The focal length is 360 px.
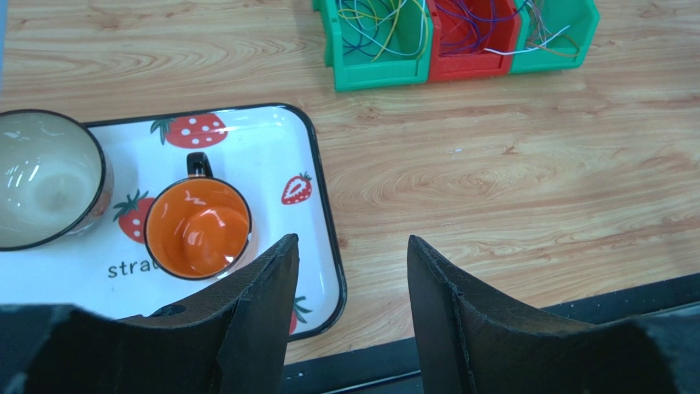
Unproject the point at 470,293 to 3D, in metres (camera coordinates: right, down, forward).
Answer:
(0.029, 0.023, 0.087)

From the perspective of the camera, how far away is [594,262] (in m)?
0.45

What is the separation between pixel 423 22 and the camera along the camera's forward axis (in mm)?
411

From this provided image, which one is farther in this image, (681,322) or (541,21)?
(541,21)

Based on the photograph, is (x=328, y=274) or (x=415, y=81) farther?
(x=415, y=81)

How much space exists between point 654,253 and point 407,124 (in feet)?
1.23

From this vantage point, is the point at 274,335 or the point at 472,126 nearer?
the point at 274,335

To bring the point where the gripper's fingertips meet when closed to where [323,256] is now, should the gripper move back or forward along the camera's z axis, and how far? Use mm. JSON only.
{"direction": "forward", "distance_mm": 242}

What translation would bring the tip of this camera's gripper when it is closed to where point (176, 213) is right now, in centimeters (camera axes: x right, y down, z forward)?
(-16.6, -0.6, 18.1)

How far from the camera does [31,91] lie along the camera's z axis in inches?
15.50

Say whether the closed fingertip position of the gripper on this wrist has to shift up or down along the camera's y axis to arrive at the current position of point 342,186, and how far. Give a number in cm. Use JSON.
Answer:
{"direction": "up", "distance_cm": 3.6}

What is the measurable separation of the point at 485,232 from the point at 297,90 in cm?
29.6

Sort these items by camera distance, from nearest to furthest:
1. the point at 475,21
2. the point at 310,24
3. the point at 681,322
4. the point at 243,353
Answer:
the point at 681,322 → the point at 243,353 → the point at 310,24 → the point at 475,21

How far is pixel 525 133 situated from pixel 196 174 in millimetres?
423

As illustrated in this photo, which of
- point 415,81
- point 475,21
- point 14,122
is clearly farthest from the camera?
point 475,21

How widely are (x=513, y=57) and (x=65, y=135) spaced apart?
0.52m

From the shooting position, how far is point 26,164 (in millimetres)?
337

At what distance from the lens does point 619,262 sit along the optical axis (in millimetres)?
458

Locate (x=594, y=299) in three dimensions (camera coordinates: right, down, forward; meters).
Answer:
(0.300, 0.123, 0.439)

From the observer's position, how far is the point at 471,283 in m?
0.10

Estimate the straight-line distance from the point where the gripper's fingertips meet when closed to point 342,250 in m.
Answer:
0.26

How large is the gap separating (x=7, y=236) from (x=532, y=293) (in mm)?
535

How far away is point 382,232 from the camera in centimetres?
41.7

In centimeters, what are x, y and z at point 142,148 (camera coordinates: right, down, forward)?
(-23.7, -5.8, 39.4)

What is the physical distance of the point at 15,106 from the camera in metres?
0.39

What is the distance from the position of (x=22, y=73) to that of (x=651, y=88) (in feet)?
2.82

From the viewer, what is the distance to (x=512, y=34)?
446 millimetres
